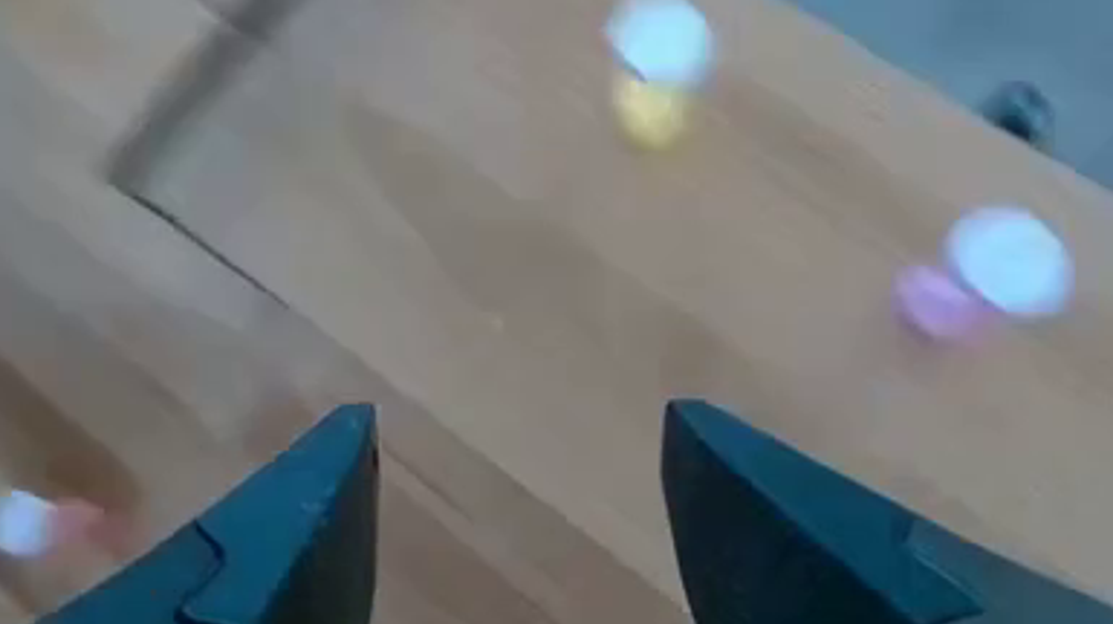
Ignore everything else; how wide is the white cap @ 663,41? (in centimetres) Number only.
3.2
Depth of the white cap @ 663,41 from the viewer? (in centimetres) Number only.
28.0
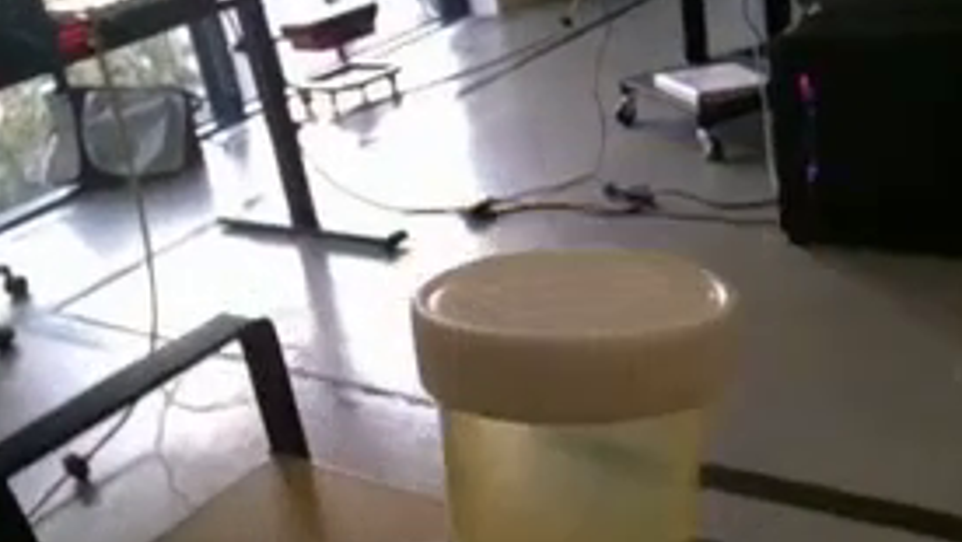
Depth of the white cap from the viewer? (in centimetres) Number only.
8.2
